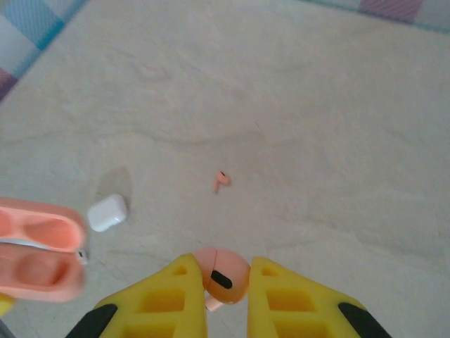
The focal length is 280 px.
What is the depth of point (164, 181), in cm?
42.7
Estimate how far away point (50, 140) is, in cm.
50.8
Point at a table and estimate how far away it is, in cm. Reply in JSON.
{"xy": [330, 105], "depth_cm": 41.0}
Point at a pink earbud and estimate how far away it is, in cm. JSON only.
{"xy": [226, 280], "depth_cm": 8.3}
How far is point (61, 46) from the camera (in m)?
0.595
